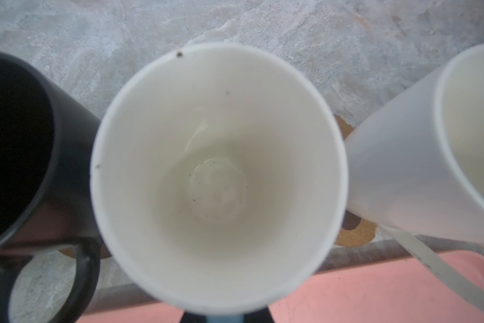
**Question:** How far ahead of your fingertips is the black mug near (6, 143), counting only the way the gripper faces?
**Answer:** Approx. 0.040 m

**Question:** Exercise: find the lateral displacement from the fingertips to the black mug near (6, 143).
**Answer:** Left by 0.127 m

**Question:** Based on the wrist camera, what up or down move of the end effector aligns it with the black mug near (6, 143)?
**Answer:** Up by 0.052 m

